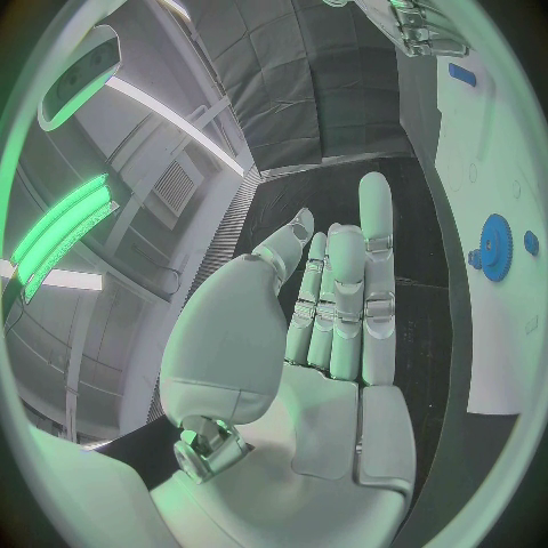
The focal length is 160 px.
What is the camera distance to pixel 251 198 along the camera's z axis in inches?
51.96

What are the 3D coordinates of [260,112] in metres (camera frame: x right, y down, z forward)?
(-0.117, -0.976, 0.910)

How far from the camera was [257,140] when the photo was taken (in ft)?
3.612

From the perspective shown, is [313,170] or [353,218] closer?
[353,218]

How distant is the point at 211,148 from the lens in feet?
4.160

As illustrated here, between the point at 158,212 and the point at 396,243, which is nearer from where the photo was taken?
the point at 396,243

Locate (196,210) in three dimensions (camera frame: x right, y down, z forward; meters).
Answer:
(-0.961, -0.626, 1.661)

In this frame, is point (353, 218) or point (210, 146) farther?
point (210, 146)

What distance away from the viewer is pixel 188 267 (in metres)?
1.321

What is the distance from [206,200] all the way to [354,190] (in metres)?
1.664

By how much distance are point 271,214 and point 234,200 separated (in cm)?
57.1

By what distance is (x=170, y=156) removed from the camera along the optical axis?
120.6 cm

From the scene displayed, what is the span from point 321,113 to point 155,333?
2014 millimetres

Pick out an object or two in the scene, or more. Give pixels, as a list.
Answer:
- gear (498, 244)

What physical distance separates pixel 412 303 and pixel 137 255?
220.4cm

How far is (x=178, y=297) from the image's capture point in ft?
3.986

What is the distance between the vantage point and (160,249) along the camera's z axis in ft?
4.604

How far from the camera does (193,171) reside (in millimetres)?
1562
